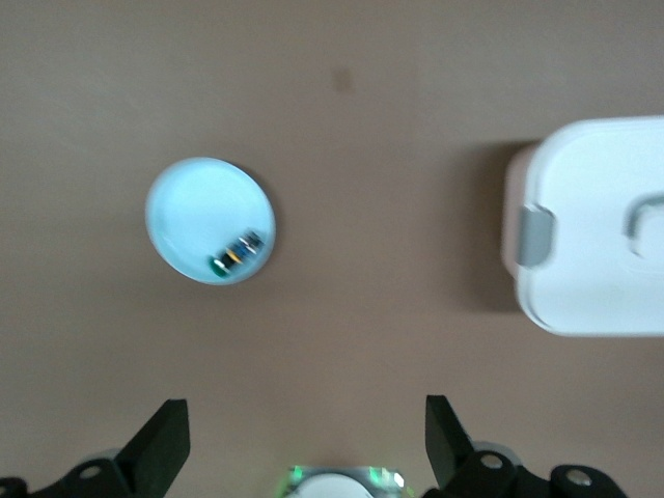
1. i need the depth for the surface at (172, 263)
Roughly 60.7 centimeters.
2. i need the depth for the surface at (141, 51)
Roughly 54.9 centimeters.
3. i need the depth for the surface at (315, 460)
Roughly 70.5 centimeters.
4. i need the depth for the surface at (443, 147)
Roughly 56.2 centimeters.
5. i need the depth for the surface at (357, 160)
Roughly 57.2 centimeters.
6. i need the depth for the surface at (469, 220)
Roughly 58.6 centimeters.
